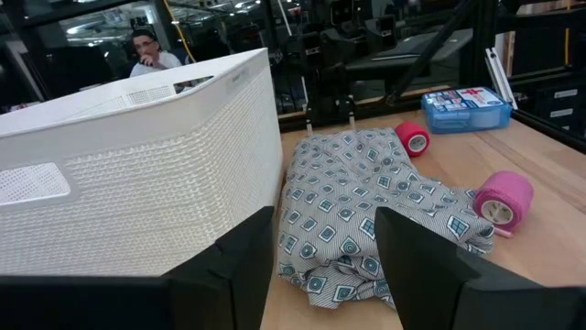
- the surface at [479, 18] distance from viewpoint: 660 mm.
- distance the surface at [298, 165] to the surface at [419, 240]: 364 mm.
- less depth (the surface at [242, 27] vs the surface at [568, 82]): The surface at [568, 82].
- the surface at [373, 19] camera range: 524 mm.
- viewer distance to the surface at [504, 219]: 307 mm.
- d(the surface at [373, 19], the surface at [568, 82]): 507 mm.
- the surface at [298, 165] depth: 439 mm.
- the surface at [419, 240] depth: 78 mm.
